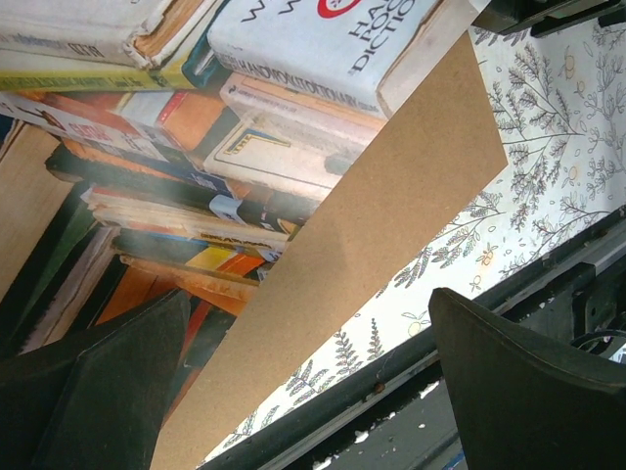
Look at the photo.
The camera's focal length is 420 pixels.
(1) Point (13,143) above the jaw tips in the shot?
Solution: Yes.
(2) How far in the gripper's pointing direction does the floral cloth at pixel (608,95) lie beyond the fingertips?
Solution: It's 17.8 cm.
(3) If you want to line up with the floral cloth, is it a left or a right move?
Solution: Easy: right.
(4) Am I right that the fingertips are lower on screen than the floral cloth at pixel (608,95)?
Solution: Yes.
